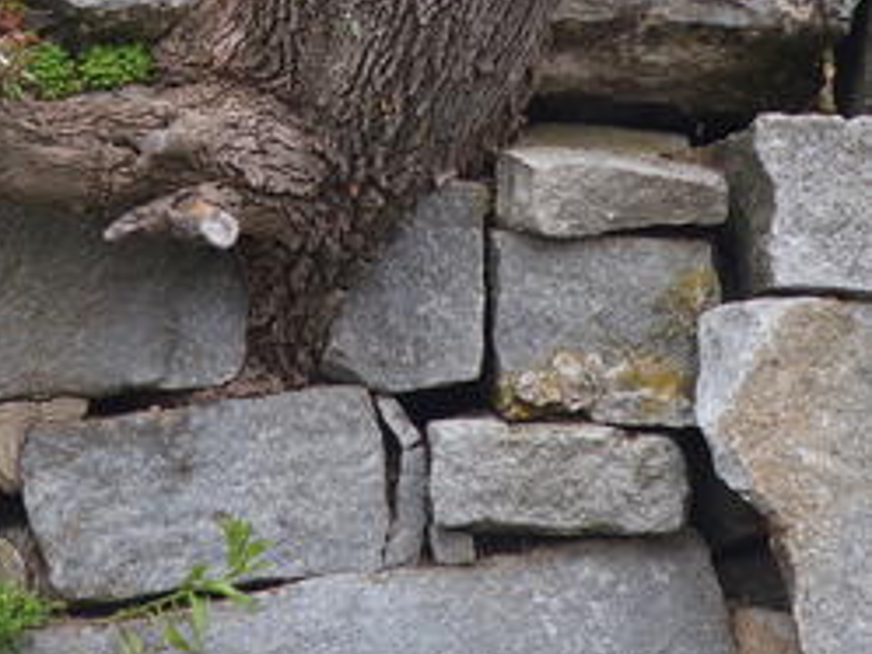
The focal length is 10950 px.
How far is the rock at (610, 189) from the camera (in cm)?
1310.0
